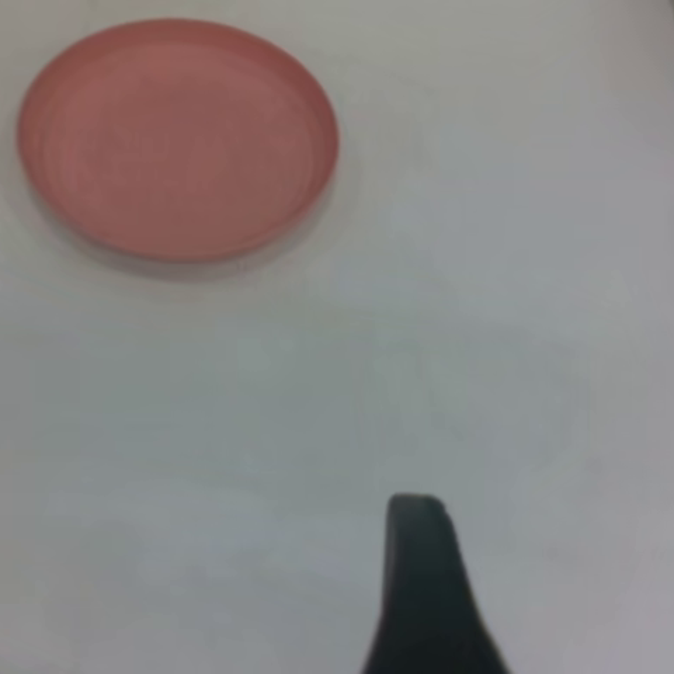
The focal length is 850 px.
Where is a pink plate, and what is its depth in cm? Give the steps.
Location: (180, 139)
Opposite edges: (18, 140), (337, 140)
Size in the image = 337 - 18 = 319 px
Real size ≈ 20.5 cm
Depth = focal length * real size / size in the image = 850 * 20.5 / 319 = 54.6 cm
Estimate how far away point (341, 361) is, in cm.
49.3
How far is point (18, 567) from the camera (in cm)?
42.0
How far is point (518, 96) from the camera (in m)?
0.616
